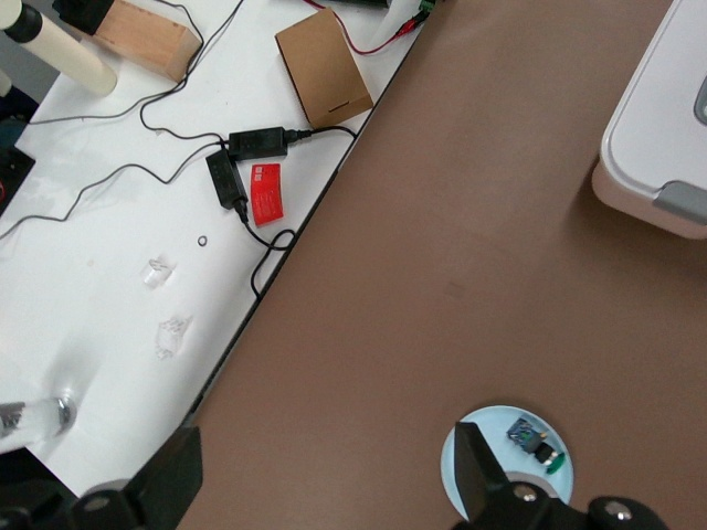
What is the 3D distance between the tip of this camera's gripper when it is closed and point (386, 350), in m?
0.55

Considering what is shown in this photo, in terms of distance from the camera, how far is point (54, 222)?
0.88 m

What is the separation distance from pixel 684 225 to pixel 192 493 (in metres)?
0.67

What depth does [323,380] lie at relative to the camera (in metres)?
0.72

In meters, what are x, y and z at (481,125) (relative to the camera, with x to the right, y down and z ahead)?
(0.211, -0.246, 0.725)

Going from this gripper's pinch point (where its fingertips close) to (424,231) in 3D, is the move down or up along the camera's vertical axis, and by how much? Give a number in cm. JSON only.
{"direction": "up", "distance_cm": 12.7}

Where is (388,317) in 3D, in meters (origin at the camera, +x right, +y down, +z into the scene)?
(0.052, 0.079, 0.709)

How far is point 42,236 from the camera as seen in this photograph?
0.88m

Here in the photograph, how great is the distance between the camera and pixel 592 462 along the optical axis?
0.61 m

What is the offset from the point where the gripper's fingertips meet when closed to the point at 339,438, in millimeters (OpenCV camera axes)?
(-18, 213, 531)

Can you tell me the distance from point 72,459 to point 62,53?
747mm

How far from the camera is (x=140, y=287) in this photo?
0.81 meters

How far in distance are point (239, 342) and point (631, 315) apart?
63.3 centimetres

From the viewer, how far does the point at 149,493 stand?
11.5 cm

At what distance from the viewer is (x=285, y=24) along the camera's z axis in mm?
834

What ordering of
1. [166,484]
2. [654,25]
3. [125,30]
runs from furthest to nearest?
[125,30], [654,25], [166,484]

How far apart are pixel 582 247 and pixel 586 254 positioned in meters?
0.01

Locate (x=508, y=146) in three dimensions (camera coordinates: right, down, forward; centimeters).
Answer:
(25.2, -20.6, 70.9)

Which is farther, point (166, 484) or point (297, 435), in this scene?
point (297, 435)

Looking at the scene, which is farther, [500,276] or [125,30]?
[125,30]

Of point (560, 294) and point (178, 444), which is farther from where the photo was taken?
point (560, 294)

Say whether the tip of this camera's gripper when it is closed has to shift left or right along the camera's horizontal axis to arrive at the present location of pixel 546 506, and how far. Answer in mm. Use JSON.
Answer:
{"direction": "right", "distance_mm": 54}

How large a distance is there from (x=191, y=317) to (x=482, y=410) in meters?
0.52

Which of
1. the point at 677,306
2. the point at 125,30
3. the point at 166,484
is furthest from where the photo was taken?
the point at 125,30

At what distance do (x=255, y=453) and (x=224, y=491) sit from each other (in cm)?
8.6

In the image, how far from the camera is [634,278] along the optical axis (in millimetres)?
638

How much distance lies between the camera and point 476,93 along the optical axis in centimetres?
73.5
